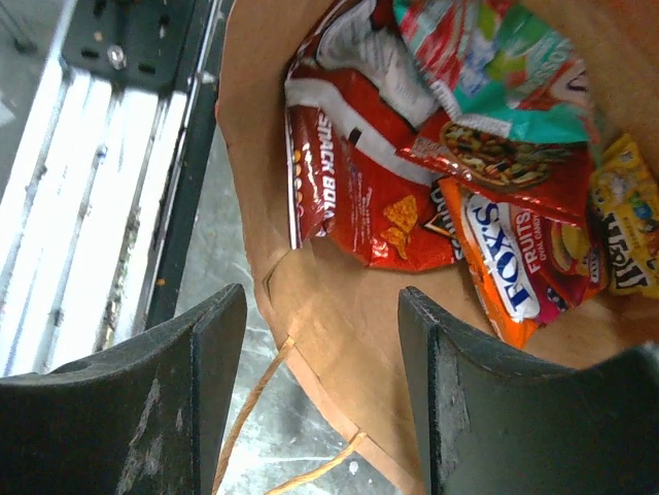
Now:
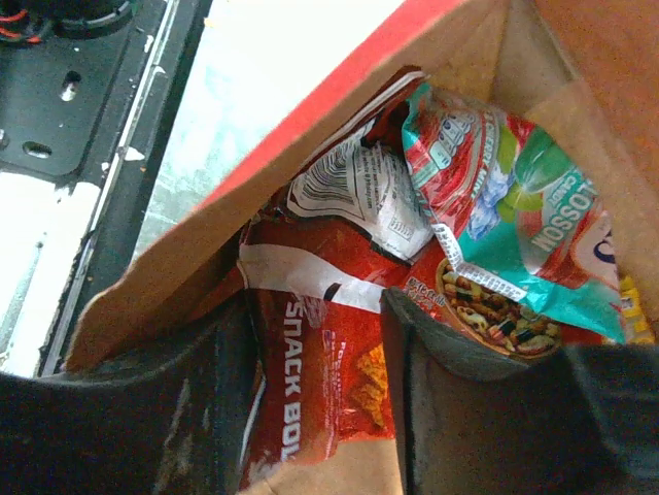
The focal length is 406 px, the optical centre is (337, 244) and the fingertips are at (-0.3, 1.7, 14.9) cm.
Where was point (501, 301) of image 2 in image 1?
[499, 151]
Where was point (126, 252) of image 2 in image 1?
[208, 144]
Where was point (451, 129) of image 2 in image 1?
[435, 6]
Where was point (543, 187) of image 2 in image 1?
[525, 51]
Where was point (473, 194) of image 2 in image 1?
[459, 54]
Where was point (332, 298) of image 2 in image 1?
[356, 143]
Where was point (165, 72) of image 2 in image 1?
[223, 18]
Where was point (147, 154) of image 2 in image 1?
[217, 76]
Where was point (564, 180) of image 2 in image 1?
[543, 43]
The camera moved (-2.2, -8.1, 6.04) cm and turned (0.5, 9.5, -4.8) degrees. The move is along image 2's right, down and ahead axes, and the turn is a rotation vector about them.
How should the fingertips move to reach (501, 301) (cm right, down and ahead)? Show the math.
Same point in image 1: (499, 151)
Lens distortion: small
Corrected for the turn = (499, 151) rotated by (-0.5, -9.5, 4.8) degrees = (432, 170)
Disparity in y = 170 - 301 = -131 px
Pixels from centre = 170 - 244 = -74 px
Depth = (focal length × move down - pixels from centre × move ahead) / disparity = (406 × (-8.1) - (-74) × 6.04) / (-131) = (-3288.6 - (-446.96)) / (-131) = -2841.64 / (-131) = 21.7 cm
Right of the camera = (x - centre x) × depth / focal length = (501 - 337) × 21.7 / 406 = 8.8 cm
Down from the camera = (y - centre y) × depth / focal length = (301 - 244) × 21.7 / 406 = 3.0 cm
From the fingertips = (right, down, depth) - fingertips = (8.8, 3.0, 21.7) - (-0.3, 1.7, 14.9) = (9.1, 1.3, 6.8) cm
Is that point where the fingertips would close? no
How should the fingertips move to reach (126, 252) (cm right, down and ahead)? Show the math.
Same point in image 1: (208, 144)
Lens distortion: small
Corrected for the turn = (208, 144) rotated by (-0.5, -9.5, 4.8) degrees = (139, 127)
Disparity in y = 127 - 252 = -125 px
Pixels from centre = 127 - 244 = -117 px
Depth = (focal length × move down - pixels from centre × move ahead) / disparity = (406 × (-8.1) - (-117) × 6.04) / (-125) = (-3288.6 - (-706.68)) / (-125) = -2581.92 / (-125) = 20.7 cm
Right of the camera = (x - centre x) × depth / focal length = (126 - 337) × 20.7 / 406 = -10.8 cm
Down from the camera = (y - centre y) × depth / focal length = (252 - 244) × 20.7 / 406 = 0.4 cm
From the fingertips = (right, down, depth) - fingertips = (-10.8, 0.4, 20.7) - (-0.3, 1.7, 14.9) = (-10.5, -1.3, 5.8) cm
Is that point where the fingertips would close? no
